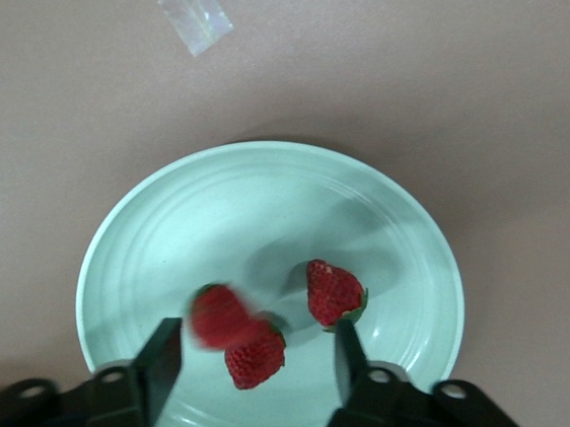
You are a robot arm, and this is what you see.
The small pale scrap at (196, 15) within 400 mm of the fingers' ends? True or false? true
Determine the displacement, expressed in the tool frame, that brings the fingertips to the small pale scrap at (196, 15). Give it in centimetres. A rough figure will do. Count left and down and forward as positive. 3, -14, 3
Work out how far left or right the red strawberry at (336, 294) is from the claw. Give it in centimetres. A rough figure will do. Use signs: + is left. -4
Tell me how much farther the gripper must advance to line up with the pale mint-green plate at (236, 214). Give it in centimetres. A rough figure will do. 5
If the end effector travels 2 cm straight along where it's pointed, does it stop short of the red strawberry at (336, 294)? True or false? true
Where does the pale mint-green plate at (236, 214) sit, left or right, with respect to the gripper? left
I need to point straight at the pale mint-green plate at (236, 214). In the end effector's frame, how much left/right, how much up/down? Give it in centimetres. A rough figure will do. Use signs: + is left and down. 1, -4
